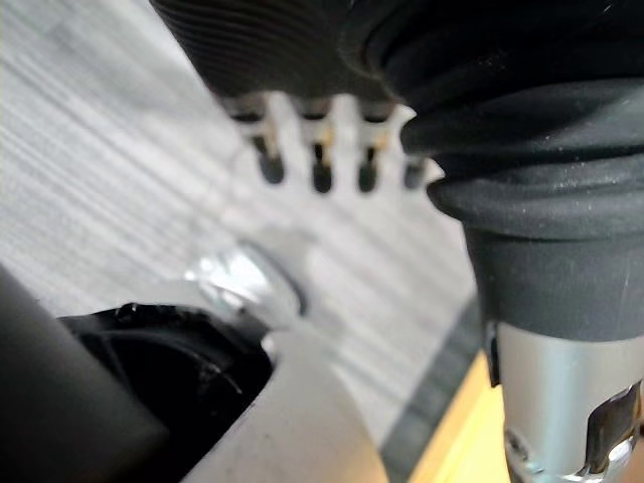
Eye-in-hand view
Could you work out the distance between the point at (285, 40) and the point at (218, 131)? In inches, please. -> 21.1 inches.
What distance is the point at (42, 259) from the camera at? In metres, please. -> 0.476 metres.
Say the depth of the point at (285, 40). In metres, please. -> 0.089 metres.
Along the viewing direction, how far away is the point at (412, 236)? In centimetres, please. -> 68.4 centimetres.
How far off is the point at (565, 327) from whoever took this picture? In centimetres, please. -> 6.2 centimetres.
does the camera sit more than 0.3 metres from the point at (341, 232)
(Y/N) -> Y.
